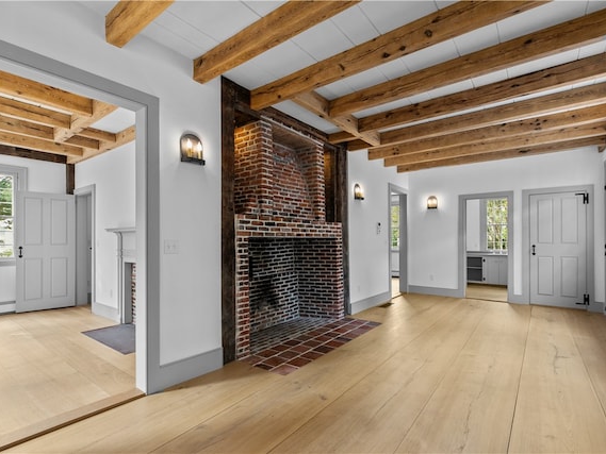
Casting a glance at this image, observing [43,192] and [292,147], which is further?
[43,192]

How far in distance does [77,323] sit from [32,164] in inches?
119

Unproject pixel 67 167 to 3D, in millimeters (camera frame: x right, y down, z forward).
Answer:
(-4320, -1099, 6309)

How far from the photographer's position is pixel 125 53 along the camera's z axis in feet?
8.66

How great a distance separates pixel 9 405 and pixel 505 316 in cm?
586

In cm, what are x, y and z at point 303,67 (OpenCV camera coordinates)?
(0, -151, 314)

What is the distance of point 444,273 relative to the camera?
677 cm

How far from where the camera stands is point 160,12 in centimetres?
212

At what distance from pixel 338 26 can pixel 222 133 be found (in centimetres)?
147

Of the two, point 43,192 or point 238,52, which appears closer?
point 238,52

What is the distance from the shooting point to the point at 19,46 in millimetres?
2151

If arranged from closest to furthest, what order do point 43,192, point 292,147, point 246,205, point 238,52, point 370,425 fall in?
point 370,425 < point 238,52 < point 246,205 < point 292,147 < point 43,192

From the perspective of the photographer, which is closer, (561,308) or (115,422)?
(115,422)

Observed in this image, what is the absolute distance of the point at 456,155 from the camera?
5.67 metres

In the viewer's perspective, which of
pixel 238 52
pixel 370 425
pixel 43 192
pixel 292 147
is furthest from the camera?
pixel 43 192

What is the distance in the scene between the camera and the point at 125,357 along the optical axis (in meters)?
3.56

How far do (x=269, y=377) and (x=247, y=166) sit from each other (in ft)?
7.77

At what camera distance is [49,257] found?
5985 mm

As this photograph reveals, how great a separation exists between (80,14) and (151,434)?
114 inches

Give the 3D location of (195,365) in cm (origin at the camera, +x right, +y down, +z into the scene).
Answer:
(-96, 124, 302)

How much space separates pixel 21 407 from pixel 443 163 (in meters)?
6.84

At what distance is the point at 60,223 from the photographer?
6.11m

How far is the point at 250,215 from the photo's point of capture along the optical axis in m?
3.64
